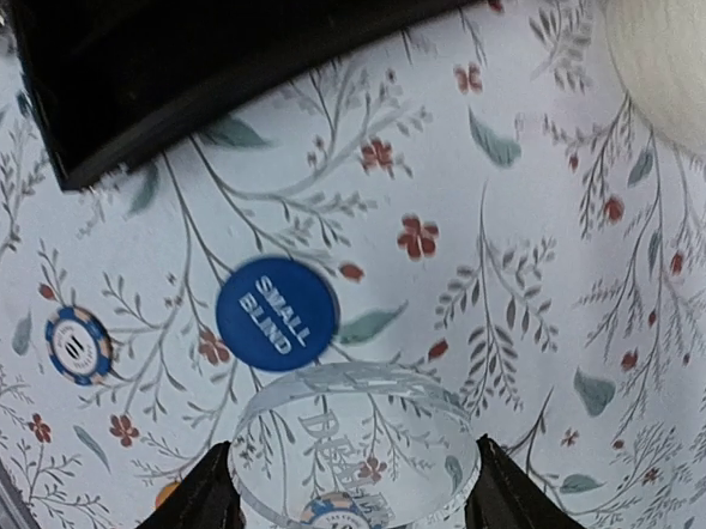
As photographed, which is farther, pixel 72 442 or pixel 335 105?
pixel 72 442

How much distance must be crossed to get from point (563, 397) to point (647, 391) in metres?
0.058

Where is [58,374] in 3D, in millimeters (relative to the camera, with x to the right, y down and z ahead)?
(-150, 57, 166)

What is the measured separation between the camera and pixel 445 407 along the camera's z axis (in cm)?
8.5

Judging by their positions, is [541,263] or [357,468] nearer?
[357,468]

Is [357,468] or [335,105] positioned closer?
[357,468]

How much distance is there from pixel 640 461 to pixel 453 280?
173 mm

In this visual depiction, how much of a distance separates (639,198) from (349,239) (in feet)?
0.451

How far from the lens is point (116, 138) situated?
0.118 m

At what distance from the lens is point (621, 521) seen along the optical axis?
0.191m

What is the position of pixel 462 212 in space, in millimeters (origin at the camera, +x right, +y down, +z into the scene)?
(43, -21, 157)

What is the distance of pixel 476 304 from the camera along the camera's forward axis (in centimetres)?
16.4

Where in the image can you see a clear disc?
(354,438)

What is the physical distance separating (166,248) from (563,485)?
233 mm

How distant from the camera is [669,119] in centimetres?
13.5

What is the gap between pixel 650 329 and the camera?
168 mm

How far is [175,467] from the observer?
0.175m

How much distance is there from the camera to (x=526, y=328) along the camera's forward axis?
166 millimetres
